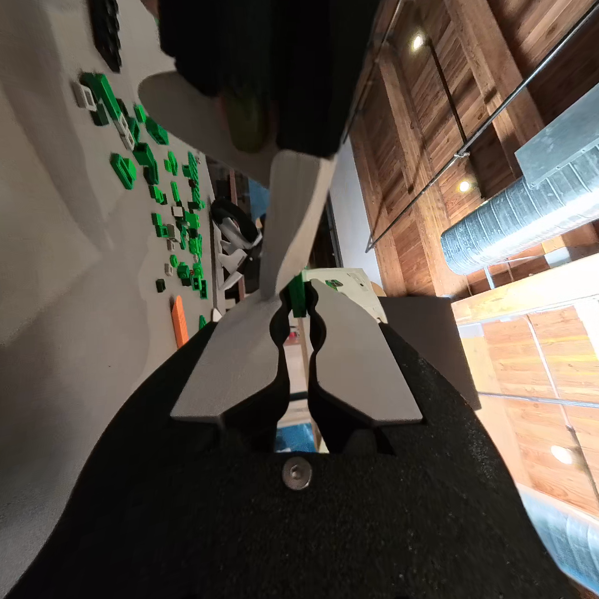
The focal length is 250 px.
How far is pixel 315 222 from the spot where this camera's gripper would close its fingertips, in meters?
0.07

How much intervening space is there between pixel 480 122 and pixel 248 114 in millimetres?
3912

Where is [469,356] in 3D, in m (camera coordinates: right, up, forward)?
(1.957, -0.653, 2.900)

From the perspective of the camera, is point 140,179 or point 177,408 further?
point 140,179

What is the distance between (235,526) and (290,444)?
420.8cm

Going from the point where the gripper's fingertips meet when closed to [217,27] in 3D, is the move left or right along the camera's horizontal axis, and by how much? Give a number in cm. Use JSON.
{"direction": "left", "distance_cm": 1.7}

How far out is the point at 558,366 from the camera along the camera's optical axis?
2.26 m

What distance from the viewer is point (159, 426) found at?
0.06 meters

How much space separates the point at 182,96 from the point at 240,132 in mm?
20

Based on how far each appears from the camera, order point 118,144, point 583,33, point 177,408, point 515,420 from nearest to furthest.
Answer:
point 177,408, point 118,144, point 583,33, point 515,420

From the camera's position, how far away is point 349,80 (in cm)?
5.1

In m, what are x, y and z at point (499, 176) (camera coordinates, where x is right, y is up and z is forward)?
(2.110, 1.305, 2.658)

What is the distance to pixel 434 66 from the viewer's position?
10.973 ft

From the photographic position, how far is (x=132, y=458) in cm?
5.5

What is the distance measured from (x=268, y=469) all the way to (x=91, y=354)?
8.8 centimetres

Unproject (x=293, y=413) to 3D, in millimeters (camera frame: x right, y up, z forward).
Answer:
(-89, -1663, 3664)

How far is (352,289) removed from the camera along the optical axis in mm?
511

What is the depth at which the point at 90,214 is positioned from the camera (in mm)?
104

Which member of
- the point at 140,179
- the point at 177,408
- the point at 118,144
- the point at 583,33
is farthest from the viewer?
the point at 583,33

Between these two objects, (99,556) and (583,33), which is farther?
(583,33)

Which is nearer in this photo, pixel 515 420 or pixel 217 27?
pixel 217 27

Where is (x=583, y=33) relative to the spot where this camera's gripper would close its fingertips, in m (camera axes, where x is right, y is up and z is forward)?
(2.158, 2.011, 1.768)

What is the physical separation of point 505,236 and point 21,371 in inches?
92.54

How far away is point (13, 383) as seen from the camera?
6.5cm

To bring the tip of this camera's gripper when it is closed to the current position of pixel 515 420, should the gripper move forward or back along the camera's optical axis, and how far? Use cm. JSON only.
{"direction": "forward", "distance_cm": 251.8}

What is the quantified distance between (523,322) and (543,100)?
2003 millimetres

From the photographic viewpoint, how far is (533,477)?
100.24 inches
